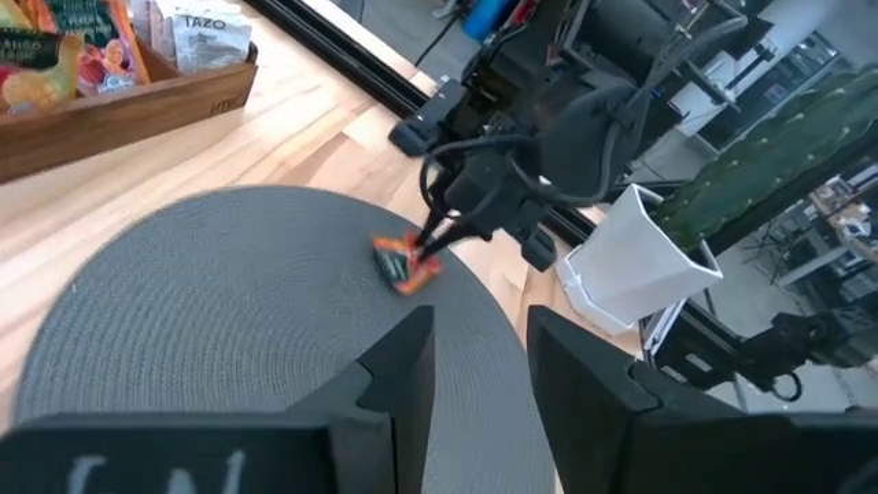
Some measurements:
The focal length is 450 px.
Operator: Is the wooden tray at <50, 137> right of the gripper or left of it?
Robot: left
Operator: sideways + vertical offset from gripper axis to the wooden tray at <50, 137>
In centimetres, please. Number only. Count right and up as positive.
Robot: -26.5, 2.7
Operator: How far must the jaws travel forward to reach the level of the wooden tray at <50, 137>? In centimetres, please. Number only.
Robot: 19.5
